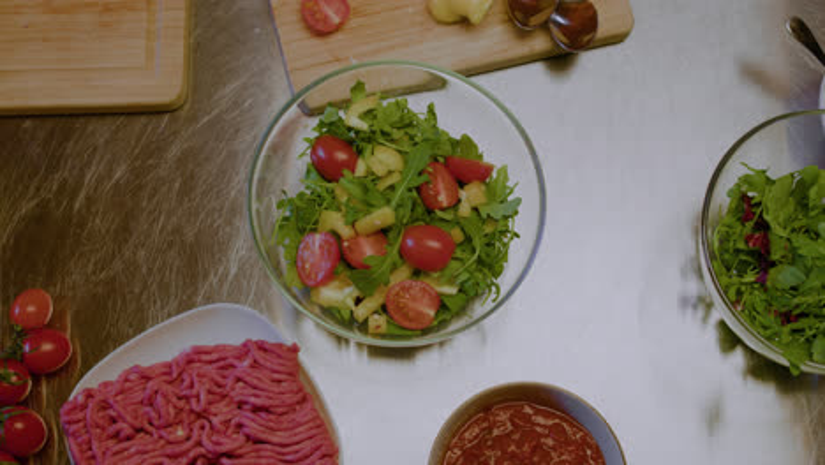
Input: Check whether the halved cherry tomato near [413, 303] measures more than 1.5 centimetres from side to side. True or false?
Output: True
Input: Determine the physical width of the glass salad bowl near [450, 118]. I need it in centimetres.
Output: I'd put it at 20.9 centimetres.
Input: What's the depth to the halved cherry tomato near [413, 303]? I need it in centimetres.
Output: Looks like 65.8 centimetres.
